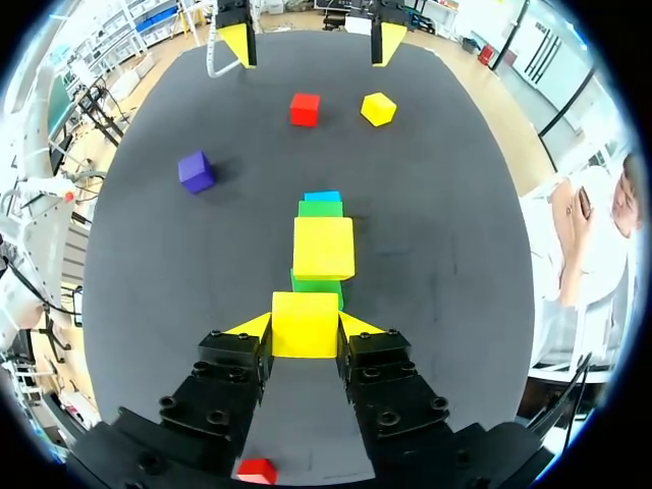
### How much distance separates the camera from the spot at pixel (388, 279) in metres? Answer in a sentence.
The distance between the camera and the spot at pixel (388, 279) comes out to 0.190 m.

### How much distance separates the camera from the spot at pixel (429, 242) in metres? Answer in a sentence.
The distance between the camera and the spot at pixel (429, 242) comes out to 0.200 m.

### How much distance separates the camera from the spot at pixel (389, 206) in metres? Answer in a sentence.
The distance between the camera and the spot at pixel (389, 206) comes out to 0.211 m.

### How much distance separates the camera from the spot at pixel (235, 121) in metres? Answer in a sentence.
The distance between the camera and the spot at pixel (235, 121) comes out to 0.242 m.

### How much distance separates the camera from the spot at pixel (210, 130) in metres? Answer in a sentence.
The distance between the camera and the spot at pixel (210, 130) comes out to 0.238 m.

